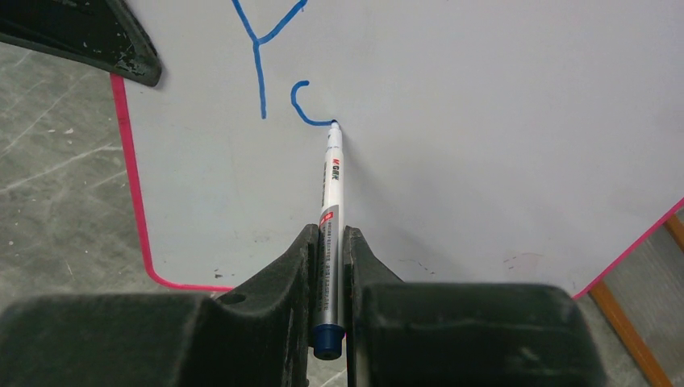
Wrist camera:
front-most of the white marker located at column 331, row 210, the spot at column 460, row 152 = The white marker located at column 331, row 210
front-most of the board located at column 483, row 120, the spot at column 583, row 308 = The board located at column 483, row 120
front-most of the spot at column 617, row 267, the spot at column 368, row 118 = The spot at column 368, row 118
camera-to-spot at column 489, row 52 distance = 19.2cm
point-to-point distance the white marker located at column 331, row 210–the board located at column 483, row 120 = 12.5cm
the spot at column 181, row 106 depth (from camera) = 19.1cm
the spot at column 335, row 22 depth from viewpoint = 17.3cm
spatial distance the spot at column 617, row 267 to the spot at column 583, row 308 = 8.1cm
